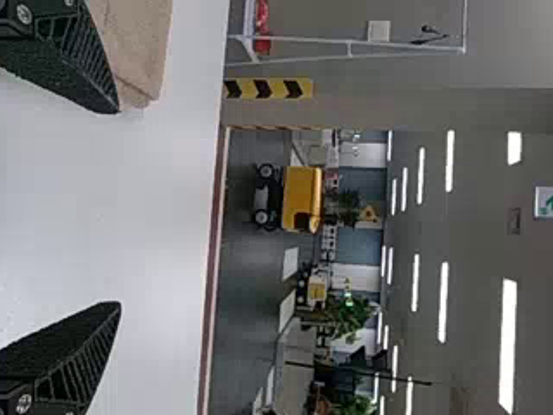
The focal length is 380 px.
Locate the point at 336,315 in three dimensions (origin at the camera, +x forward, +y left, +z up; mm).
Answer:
(9441, -1486, -2706)

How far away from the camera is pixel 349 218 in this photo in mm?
13216

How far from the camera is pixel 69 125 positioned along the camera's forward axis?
31.6 centimetres

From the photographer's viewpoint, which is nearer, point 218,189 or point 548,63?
point 548,63

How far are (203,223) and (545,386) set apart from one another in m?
3.75

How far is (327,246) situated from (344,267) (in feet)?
2.97

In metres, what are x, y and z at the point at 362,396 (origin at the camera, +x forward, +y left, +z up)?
(9.828, -2.229, -4.948)

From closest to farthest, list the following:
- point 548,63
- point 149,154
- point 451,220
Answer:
point 149,154 < point 548,63 < point 451,220

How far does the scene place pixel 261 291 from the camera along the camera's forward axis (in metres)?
5.03

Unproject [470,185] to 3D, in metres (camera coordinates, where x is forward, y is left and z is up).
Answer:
(5.361, -2.754, 0.307)

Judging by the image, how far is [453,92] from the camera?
214.9cm

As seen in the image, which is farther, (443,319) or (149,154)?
(443,319)

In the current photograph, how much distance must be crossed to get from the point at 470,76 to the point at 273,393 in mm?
5665

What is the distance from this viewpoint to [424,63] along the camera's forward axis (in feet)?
7.00

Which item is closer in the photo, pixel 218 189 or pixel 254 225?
pixel 218 189

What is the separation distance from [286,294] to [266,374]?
1770 millimetres

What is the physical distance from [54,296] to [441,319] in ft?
22.72

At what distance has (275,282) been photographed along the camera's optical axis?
235.73 inches

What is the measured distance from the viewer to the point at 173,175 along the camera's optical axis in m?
0.52

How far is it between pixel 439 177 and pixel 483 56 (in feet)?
19.04

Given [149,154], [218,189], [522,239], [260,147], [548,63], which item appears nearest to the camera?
[149,154]

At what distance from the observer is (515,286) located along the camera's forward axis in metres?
3.76

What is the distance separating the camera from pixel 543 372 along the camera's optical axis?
318.7 centimetres
